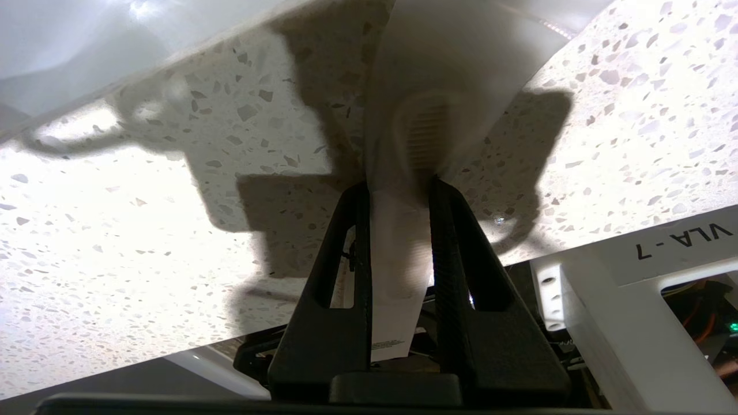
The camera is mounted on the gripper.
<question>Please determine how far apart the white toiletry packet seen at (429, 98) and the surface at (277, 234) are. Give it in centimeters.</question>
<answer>Best guess: 8.0 centimeters.</answer>
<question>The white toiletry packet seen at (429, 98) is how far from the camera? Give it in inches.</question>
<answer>The camera is 4.4 inches from the white toiletry packet seen at (429, 98).</answer>
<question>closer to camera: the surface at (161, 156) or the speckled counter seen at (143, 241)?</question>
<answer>Looks like the surface at (161, 156).</answer>
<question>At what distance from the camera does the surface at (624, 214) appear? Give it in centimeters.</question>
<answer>Close to 15.2 centimeters.</answer>
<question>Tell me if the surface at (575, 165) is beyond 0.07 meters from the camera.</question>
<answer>Yes.</answer>
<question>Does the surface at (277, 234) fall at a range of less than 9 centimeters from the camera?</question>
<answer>No.</answer>
